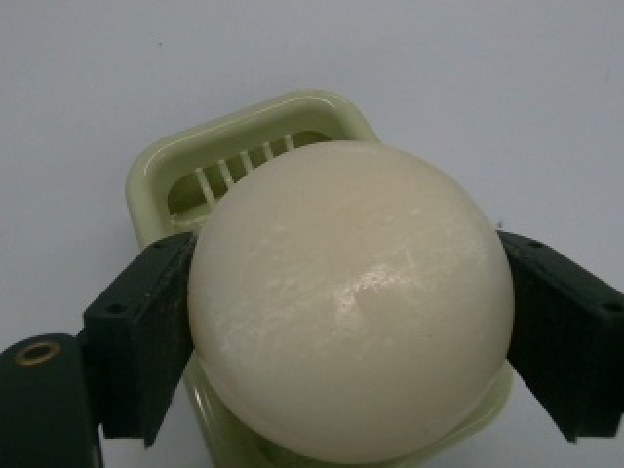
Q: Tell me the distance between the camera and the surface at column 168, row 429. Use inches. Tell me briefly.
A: 5.3 inches, roughly.
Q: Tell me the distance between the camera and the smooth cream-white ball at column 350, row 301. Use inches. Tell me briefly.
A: 2.8 inches, roughly.
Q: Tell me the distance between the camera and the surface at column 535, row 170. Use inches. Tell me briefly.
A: 7.0 inches, roughly.
